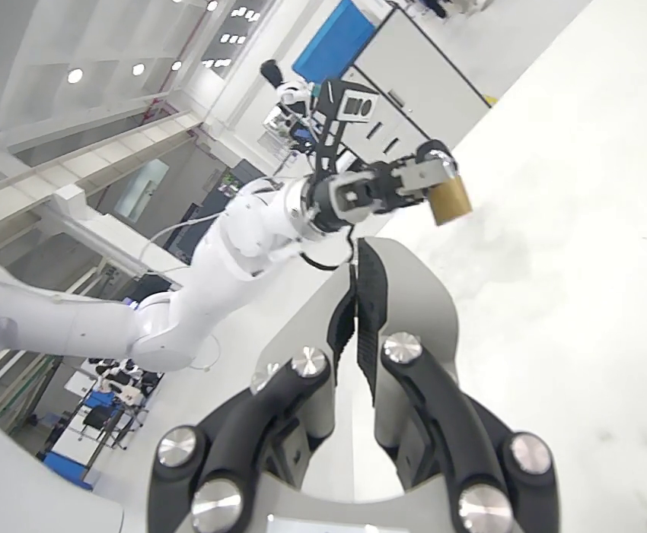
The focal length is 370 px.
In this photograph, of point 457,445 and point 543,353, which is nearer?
point 457,445

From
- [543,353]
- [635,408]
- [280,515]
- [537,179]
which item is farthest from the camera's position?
[537,179]

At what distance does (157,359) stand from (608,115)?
25.48 inches

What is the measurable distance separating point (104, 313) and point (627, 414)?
1.989 ft

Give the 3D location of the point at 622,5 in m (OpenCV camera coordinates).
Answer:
(0.374, -0.327, 0.411)

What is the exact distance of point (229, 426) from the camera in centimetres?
7.2

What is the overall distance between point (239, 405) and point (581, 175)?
378mm

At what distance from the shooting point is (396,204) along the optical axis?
1.139ft

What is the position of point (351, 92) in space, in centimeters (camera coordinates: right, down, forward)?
(3.0, -17.4, 35.4)

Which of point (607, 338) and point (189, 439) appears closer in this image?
point (189, 439)

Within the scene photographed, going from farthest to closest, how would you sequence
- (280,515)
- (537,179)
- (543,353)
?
(537,179), (543,353), (280,515)

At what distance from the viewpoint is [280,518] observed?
6.3 centimetres

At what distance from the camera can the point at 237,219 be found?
45.6 cm

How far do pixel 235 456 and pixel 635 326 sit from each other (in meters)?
0.256

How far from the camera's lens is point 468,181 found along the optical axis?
506mm

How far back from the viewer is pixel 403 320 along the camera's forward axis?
91 mm

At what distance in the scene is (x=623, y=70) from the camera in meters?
0.352

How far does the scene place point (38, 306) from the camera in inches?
19.95

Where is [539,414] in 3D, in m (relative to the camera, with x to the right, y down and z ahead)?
(0.145, 0.097, 0.237)

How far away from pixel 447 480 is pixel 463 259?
14.87 inches

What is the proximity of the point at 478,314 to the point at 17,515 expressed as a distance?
1.575ft

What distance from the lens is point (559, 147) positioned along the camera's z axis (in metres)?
0.374

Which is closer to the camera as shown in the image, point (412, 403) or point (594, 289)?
point (412, 403)
